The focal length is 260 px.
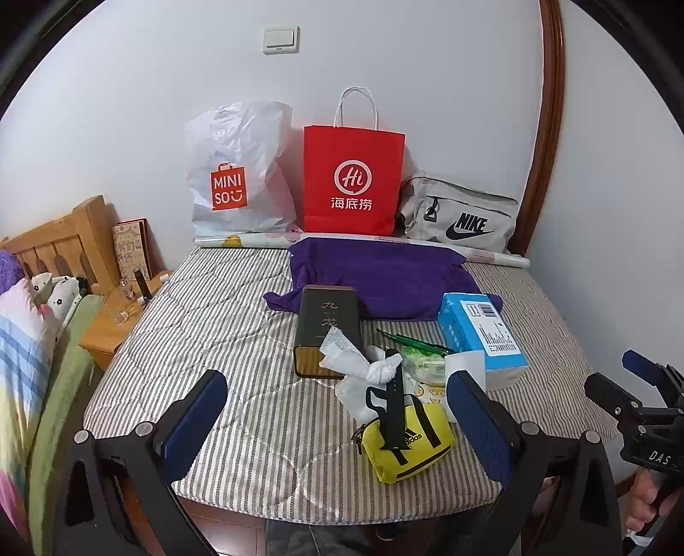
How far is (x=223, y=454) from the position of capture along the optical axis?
23.1 centimetres

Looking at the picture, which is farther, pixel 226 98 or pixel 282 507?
pixel 226 98

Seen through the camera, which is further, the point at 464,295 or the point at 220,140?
the point at 220,140

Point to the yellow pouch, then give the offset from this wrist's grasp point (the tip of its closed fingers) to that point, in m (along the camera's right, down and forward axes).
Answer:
(413, 444), offset (0.082, 0.126, 0.114)

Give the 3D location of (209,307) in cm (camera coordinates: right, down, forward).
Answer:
(-22.5, 2.0, 42.2)

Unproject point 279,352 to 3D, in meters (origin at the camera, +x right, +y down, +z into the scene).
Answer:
(-0.082, 0.079, 0.358)

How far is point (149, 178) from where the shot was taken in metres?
0.602

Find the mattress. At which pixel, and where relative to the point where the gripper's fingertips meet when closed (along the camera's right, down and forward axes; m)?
[222, 325], offset (-0.183, 0.012, 0.258)

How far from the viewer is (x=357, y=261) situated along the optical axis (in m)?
0.555

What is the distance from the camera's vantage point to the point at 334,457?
0.245 meters

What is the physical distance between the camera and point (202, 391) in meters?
0.084

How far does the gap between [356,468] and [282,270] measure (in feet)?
1.296

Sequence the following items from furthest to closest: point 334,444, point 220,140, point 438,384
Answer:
point 220,140
point 438,384
point 334,444

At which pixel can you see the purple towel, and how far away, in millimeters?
(381, 278), 509 millimeters

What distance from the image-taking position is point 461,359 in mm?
272

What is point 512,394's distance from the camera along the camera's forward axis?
12.11 inches

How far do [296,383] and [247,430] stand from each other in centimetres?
8.7

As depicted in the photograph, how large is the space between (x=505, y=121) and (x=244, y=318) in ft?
2.846

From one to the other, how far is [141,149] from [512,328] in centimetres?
107.7

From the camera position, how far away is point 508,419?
2.61 inches
